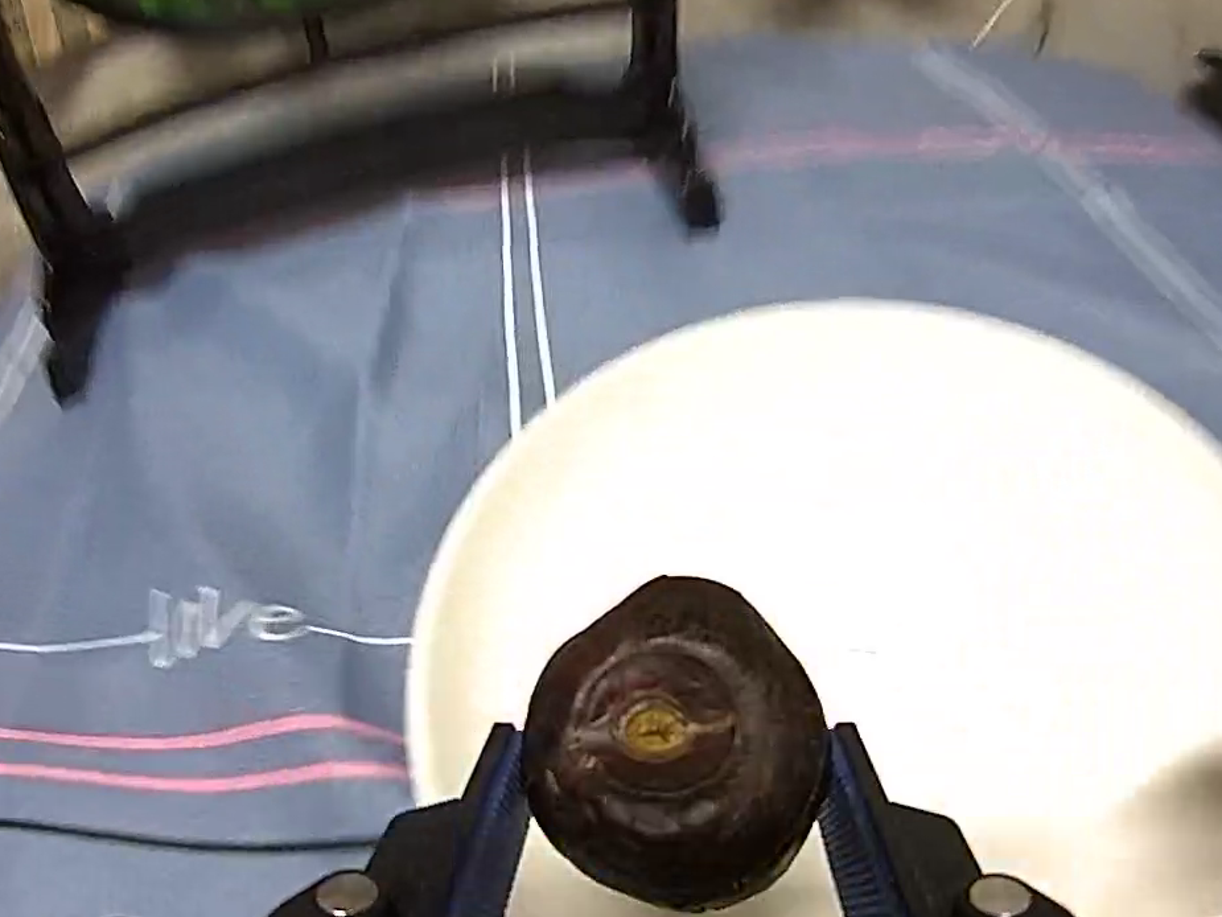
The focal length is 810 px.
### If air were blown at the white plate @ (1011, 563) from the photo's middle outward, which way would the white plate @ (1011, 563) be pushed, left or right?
Right.

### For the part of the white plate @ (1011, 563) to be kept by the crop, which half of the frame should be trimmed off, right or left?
Left.

